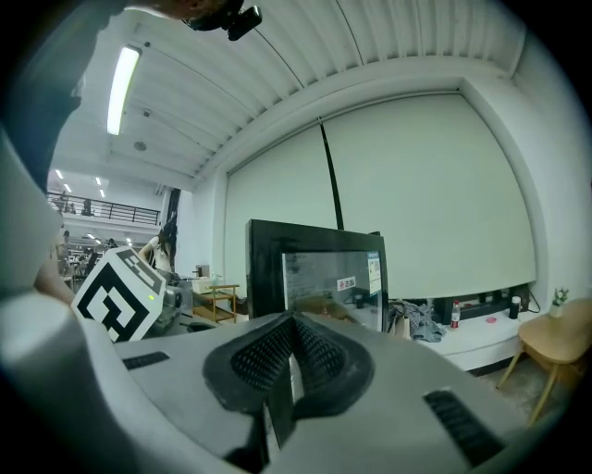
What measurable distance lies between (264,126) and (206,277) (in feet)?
7.372

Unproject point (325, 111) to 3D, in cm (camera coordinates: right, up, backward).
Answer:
(31.9, 140.6, -121.7)

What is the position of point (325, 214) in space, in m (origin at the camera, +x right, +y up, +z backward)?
(0.259, 0.218, -1.228)

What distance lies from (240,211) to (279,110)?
4.594 ft

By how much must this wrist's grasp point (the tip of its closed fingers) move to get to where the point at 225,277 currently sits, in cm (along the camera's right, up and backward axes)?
(-108.3, -54.0, -187.0)

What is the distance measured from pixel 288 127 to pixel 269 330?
192.7cm

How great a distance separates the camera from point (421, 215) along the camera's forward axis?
827mm

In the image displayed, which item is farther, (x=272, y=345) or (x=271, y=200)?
(x=271, y=200)

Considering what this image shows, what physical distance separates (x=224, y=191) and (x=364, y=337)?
2505 mm

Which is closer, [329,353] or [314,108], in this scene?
[329,353]

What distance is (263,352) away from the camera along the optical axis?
0.069 meters

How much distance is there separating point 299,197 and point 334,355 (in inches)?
55.16

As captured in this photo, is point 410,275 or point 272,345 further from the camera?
point 410,275

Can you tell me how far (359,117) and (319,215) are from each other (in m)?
1.149

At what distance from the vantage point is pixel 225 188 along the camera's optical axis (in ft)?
6.882

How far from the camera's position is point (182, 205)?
2.879 metres

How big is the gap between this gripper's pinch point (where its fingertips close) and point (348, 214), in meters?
1.158

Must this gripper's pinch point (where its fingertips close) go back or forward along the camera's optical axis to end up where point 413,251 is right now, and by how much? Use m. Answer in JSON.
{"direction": "forward", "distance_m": 0.746}

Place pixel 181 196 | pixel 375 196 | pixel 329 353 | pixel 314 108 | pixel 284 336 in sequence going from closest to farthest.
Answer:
pixel 329 353 → pixel 284 336 → pixel 375 196 → pixel 314 108 → pixel 181 196

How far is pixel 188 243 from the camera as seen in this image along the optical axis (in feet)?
8.056

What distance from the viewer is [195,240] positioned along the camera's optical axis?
7.342 feet

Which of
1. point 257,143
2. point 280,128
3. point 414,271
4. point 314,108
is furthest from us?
point 257,143

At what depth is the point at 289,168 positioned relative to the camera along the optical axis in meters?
1.478

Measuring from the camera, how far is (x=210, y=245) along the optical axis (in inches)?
75.14

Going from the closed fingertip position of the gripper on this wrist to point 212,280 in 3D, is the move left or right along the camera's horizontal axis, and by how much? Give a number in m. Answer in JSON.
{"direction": "left", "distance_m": 0.980}

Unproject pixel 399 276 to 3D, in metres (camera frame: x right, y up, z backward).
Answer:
(0.770, -0.282, -0.893)

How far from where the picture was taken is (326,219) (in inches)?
48.07
